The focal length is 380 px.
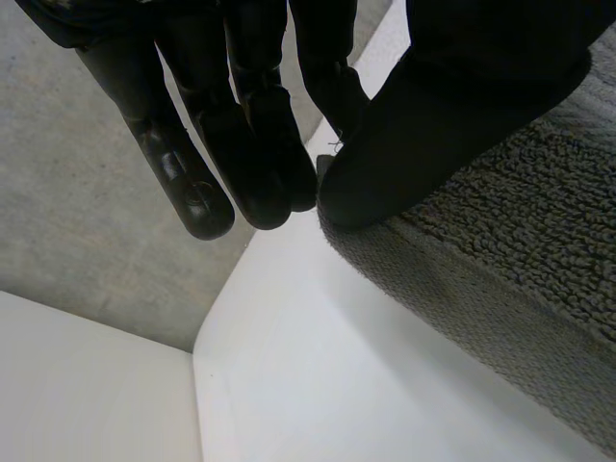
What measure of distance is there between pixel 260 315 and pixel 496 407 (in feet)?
0.951

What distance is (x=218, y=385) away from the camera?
17.30 inches

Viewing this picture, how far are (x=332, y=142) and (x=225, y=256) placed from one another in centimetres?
23.1

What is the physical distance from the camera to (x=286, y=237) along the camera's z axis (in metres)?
0.464

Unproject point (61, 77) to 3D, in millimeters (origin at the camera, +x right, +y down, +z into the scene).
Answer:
(-287, -182, 434)

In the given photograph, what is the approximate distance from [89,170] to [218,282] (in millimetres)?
231

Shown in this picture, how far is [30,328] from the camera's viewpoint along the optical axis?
17.08 inches

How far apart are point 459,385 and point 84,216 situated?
1.574ft

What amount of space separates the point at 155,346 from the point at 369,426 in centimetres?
39.9

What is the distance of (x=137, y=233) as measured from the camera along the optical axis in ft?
1.682

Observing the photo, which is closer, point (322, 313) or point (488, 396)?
point (488, 396)

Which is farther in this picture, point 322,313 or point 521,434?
point 322,313

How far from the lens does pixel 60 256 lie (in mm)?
489

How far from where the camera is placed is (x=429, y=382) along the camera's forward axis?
8.21 inches

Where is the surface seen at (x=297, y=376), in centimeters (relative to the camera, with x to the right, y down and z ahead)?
(-0.9, 11.9, 31.5)

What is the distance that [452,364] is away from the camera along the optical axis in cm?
20.2

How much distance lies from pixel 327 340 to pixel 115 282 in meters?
0.359

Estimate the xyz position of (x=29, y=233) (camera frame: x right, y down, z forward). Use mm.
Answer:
(-350, -1, 469)

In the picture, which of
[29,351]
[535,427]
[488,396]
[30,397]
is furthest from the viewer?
[29,351]

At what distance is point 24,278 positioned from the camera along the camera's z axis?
48.1cm

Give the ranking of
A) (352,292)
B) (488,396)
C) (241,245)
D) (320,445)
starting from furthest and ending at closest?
(241,245)
(352,292)
(320,445)
(488,396)

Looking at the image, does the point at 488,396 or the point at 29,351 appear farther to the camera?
the point at 29,351

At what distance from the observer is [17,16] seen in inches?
15.98
